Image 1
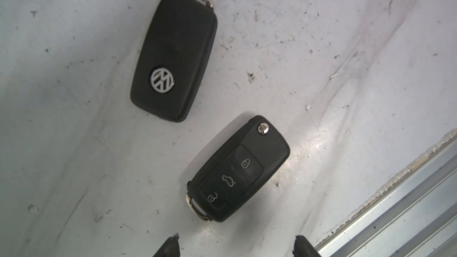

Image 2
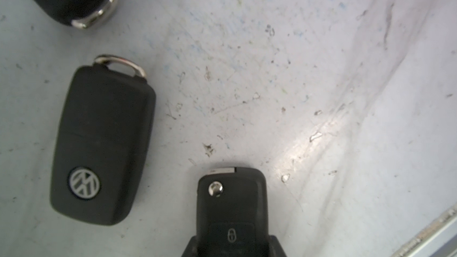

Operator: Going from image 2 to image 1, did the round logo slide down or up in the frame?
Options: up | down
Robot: up
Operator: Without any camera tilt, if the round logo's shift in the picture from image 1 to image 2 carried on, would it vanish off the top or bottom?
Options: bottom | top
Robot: bottom
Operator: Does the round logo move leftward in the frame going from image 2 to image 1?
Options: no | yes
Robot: no
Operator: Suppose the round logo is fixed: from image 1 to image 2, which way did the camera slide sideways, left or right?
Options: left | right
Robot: right
